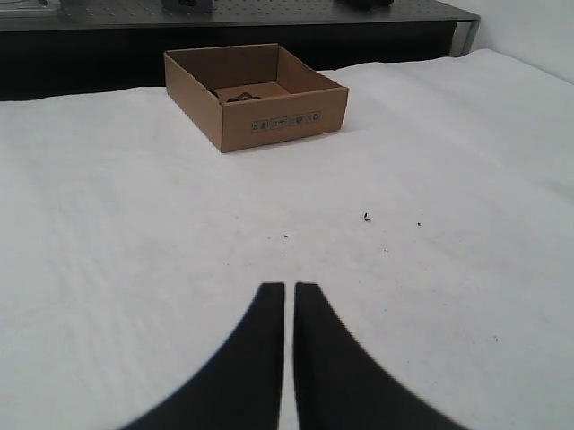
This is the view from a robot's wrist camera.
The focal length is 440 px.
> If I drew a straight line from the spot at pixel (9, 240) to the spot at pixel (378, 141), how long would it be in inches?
Looks like 13.7 inches.
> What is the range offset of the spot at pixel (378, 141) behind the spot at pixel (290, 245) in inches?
Roughly 6.1 inches.
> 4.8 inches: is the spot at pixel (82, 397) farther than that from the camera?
yes
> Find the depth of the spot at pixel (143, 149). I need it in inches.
Somewhere near 16.0 inches.
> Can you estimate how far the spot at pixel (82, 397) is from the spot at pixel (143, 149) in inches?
About 9.4 inches.
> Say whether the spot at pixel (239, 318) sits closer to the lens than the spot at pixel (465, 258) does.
yes
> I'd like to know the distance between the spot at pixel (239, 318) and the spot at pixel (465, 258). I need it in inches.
About 7.1 inches.
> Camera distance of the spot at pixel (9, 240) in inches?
Around 11.6 inches.
